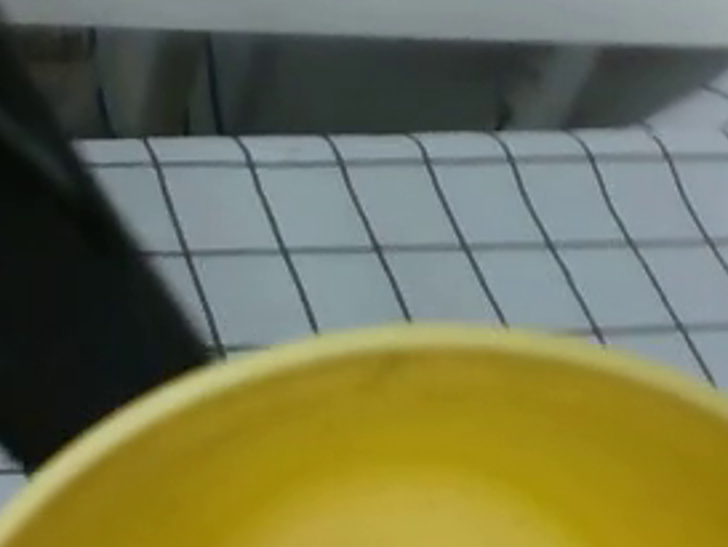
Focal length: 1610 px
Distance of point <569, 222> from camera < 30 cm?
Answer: no
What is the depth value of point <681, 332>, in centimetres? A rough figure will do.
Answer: Roughly 58 cm from the viewpoint.
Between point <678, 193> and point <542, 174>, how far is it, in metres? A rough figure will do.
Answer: Roughly 0.06 m in a straight line.
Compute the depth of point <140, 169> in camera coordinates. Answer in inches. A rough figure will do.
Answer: I'd say 22 in.
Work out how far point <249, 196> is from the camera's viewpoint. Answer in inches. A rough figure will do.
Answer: It's about 22 in away.
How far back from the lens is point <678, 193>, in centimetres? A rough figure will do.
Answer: Roughly 64 cm.
